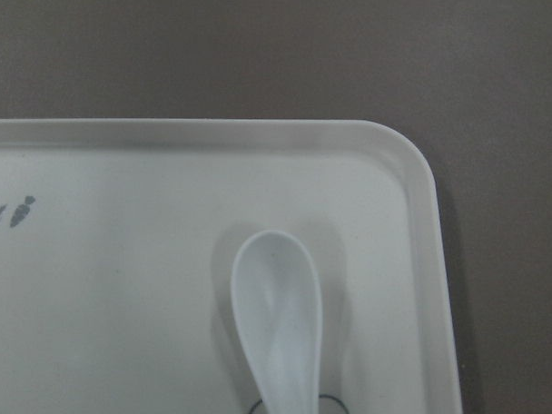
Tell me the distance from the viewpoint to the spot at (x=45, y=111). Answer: 23 centimetres
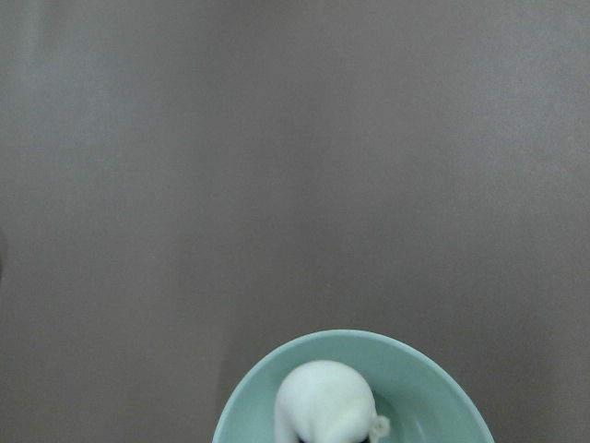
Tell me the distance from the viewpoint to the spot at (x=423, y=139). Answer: 30 centimetres
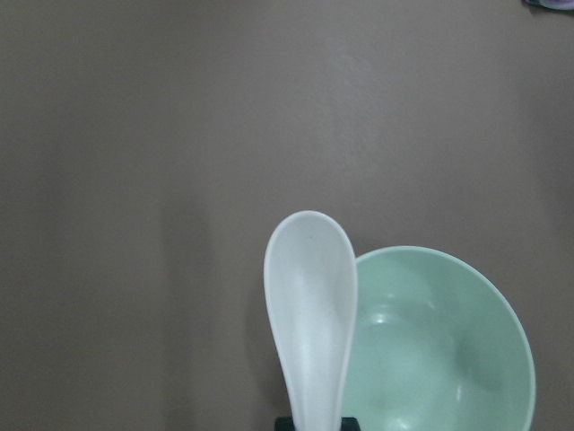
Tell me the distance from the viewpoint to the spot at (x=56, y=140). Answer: 31 centimetres
